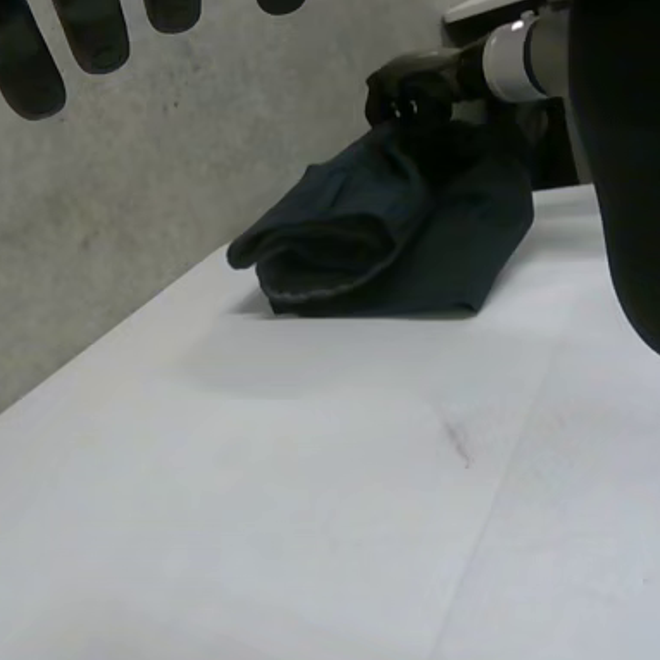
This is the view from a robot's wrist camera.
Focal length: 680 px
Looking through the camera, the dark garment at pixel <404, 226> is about 58.9 cm away.
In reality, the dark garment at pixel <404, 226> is 25.2 cm wide.
